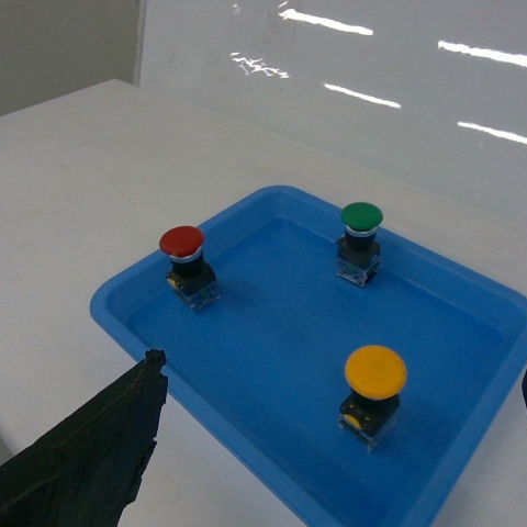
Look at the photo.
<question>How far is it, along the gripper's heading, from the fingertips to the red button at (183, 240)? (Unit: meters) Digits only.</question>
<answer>0.260</answer>
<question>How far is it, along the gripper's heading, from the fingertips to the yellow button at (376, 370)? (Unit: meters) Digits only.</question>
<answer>0.131</answer>
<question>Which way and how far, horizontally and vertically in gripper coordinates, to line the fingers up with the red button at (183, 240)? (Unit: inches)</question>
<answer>4.4 to the left, 3.6 down</answer>
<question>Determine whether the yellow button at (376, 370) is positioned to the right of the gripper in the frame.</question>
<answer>Yes</answer>
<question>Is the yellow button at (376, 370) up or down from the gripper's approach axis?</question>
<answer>down</answer>
